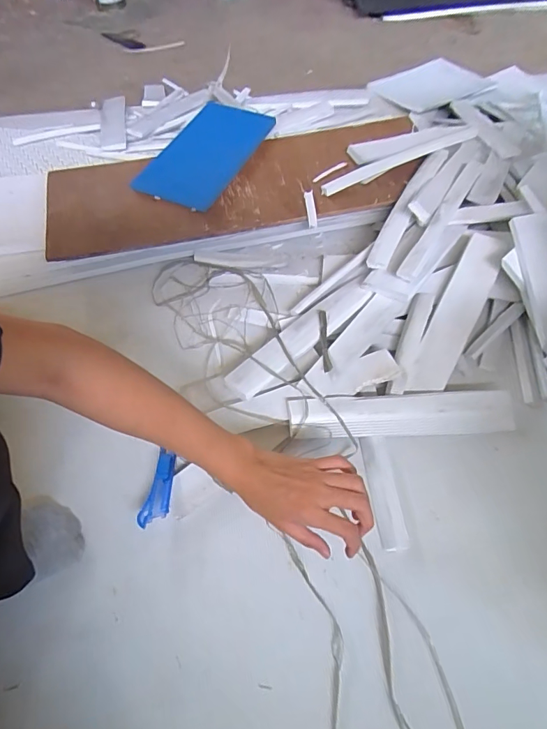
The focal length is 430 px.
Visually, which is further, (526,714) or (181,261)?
(181,261)

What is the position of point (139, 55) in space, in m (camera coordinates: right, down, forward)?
(-0.442, -1.017, 1.348)

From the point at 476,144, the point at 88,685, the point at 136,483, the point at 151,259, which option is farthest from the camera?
the point at 476,144

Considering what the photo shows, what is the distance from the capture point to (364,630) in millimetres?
451

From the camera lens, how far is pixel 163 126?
91.7cm

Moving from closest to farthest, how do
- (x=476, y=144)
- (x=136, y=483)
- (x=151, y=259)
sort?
1. (x=136, y=483)
2. (x=151, y=259)
3. (x=476, y=144)

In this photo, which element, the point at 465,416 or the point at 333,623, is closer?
the point at 333,623

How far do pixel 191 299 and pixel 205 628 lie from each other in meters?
0.458

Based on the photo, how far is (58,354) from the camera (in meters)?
0.296

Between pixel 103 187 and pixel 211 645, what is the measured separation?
737mm

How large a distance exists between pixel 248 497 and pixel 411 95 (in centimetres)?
99.1

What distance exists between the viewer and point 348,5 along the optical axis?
1.552 meters

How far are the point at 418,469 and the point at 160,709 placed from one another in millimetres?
373

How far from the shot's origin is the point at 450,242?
676 mm

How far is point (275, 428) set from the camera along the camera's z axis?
1.789 feet

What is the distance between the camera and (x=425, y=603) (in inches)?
18.54

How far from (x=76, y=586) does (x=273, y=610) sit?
21.7 cm

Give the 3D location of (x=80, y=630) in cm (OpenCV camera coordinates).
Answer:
(-20.4, 27.9, 43.7)

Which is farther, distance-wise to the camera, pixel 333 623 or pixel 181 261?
pixel 181 261

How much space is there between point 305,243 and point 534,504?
0.506 metres

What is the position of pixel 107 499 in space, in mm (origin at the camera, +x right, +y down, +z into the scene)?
(-206, 165, 512)

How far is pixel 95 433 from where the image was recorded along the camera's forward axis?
0.540m

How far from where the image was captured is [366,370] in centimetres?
57.7
